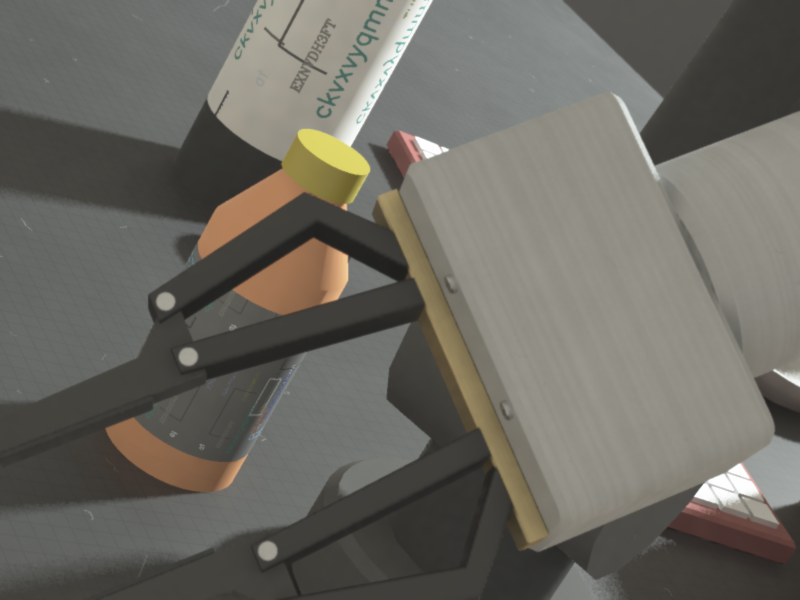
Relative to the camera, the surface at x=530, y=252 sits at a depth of 49cm.
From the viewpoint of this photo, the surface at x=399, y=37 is 99cm away.
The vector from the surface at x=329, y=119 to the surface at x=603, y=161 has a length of 51cm.
